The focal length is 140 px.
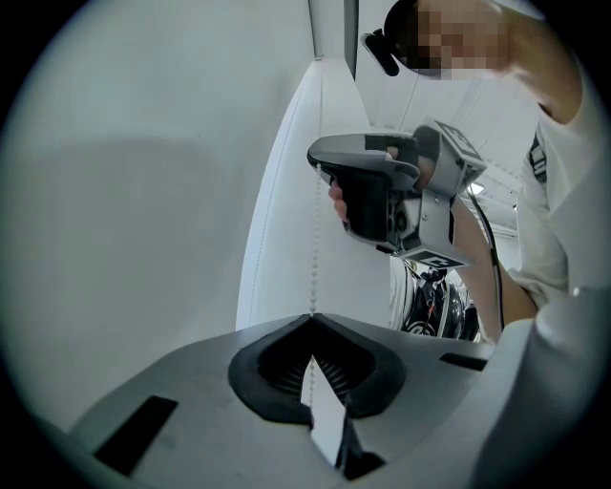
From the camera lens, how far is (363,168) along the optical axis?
106mm

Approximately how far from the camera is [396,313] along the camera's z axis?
0.454m

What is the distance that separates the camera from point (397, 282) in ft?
1.580

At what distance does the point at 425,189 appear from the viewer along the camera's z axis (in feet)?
0.317

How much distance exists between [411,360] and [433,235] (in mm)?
97

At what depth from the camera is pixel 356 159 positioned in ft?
0.342

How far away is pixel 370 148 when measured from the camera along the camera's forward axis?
0.323ft

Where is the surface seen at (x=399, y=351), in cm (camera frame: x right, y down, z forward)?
(3.9, 4.5, 4.6)

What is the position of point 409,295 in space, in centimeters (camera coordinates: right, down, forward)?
(39.7, 19.9, 47.2)

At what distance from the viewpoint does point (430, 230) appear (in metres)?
0.095

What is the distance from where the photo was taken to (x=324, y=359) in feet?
0.271

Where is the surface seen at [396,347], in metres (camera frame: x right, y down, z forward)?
(0.040, 0.046, 0.050)

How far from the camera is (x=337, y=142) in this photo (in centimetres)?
10.9
